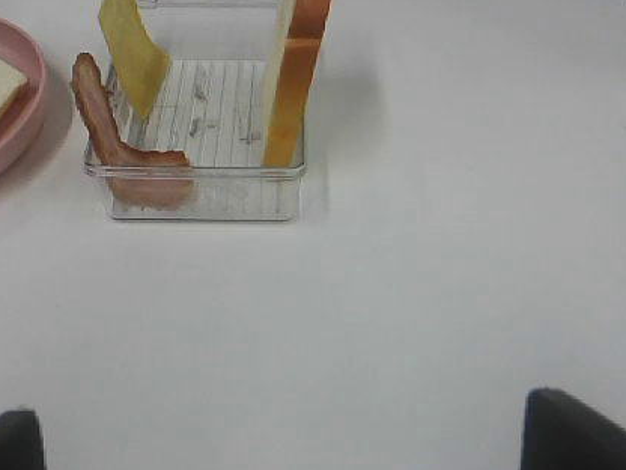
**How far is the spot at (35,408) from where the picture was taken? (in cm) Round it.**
38 centimetres

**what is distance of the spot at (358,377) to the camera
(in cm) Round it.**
40 centimetres

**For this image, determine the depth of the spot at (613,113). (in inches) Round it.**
22 inches

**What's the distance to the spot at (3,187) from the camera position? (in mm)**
491 millimetres

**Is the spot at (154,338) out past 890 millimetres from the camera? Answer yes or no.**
No

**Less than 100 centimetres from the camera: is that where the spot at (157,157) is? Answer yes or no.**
Yes

